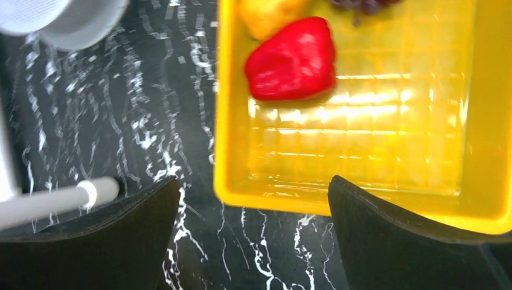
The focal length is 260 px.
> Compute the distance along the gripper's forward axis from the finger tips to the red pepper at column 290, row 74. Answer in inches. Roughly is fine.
4
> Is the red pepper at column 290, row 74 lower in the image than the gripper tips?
no
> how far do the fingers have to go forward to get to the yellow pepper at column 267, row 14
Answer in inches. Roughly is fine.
7
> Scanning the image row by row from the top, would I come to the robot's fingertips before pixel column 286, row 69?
no
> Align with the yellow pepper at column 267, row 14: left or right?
right
